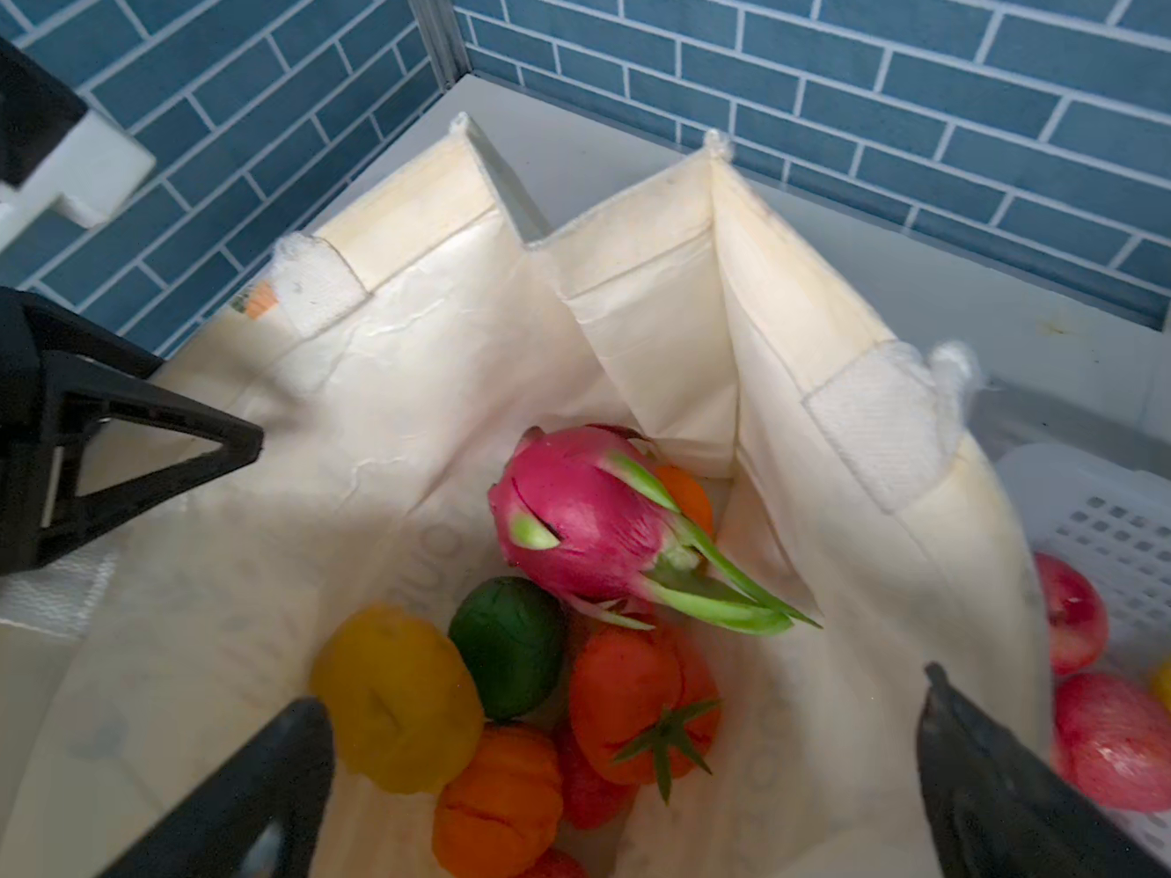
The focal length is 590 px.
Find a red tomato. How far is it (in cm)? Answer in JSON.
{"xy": [632, 689], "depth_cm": 27.8}
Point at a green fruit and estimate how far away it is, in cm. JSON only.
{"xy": [508, 645], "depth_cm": 30.3}
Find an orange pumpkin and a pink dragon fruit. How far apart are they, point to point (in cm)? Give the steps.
Orange pumpkin: at (500, 799), depth ≈ 28.2 cm
Pink dragon fruit: at (579, 526), depth ≈ 28.3 cm
Gap across the image ≈ 12.6 cm
Depth gap = 28.3 - 28.2 = 0.1 cm
Distance = √(gap across the image² + depth gap²) = √(12.6² + 0.1²) = 12.6 cm
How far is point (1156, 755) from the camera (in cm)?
28.8
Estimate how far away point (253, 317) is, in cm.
24.0
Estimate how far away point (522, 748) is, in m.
0.298
